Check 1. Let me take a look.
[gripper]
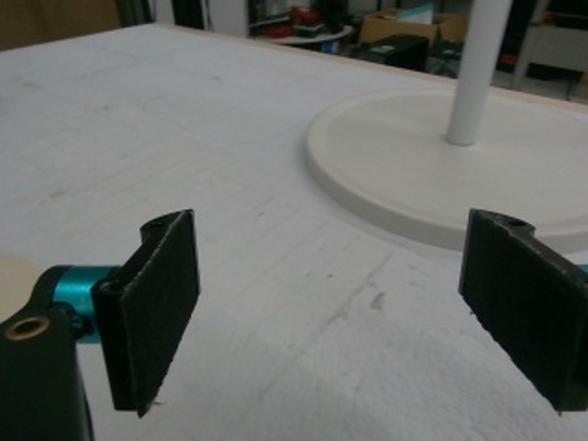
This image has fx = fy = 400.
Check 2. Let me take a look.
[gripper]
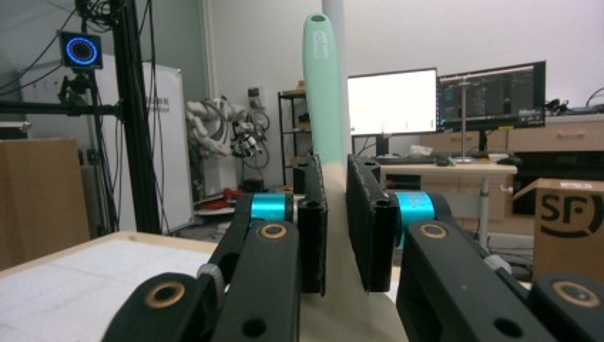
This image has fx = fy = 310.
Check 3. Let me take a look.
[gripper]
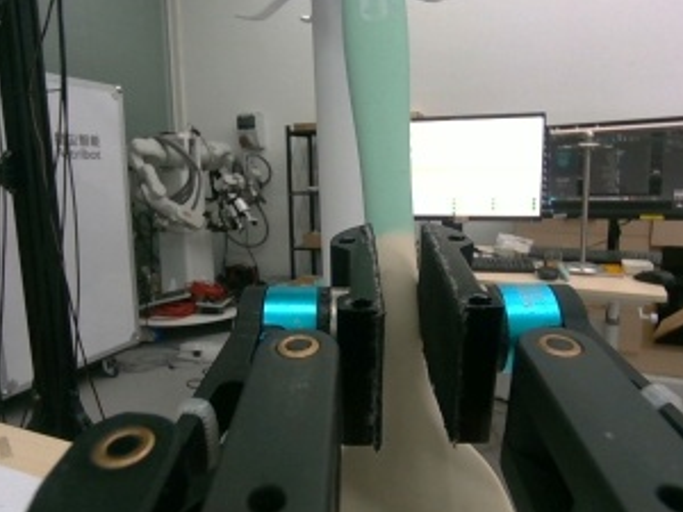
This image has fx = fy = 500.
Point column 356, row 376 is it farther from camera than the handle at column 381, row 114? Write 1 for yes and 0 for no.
0

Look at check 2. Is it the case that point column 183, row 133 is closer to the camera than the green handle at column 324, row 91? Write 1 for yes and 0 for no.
0

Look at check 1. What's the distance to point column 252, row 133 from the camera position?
30.7 cm.

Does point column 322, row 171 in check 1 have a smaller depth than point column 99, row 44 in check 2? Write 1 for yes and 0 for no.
1

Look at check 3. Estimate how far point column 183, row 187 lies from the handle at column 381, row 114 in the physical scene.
286.4 cm.

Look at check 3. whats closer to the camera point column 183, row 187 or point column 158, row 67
Point column 183, row 187.

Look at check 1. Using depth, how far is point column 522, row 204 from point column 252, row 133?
18.9 cm.

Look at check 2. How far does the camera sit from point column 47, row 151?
162.1 cm.

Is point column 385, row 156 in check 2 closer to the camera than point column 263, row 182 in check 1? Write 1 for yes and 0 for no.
0

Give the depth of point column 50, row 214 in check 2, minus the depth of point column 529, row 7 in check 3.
-84.2 cm.

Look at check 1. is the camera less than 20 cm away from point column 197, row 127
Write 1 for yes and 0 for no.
0

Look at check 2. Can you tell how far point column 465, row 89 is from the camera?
162.8 cm.

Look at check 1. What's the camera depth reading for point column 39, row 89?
40.0 cm.

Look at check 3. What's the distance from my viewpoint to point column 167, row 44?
336.0 cm.

